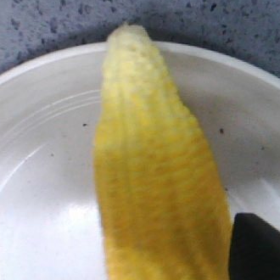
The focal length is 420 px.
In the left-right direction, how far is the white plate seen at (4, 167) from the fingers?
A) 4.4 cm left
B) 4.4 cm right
A
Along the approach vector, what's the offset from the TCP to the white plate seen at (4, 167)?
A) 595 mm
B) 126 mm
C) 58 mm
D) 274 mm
C
